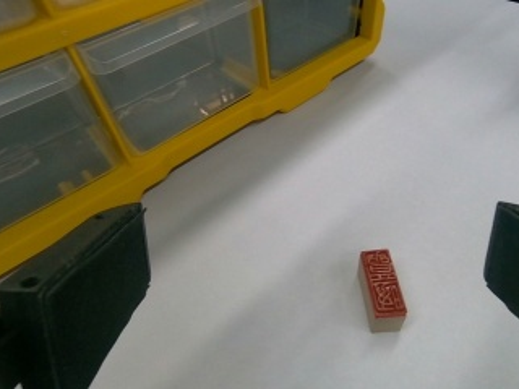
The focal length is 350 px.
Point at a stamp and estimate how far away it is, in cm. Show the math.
Location: (381, 290)
Opposite edges: (373, 249), (391, 332)
Span in the image = √((391 - 373)² + (332 - 249)²) = 85 px
Actual span ≈ 4.1 cm
Distance = focal length · actual span / span in the image = 350 · 4.1 / 85 = 16.9 cm
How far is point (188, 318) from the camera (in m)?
0.188
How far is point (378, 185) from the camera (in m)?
0.242
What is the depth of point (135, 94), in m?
0.212
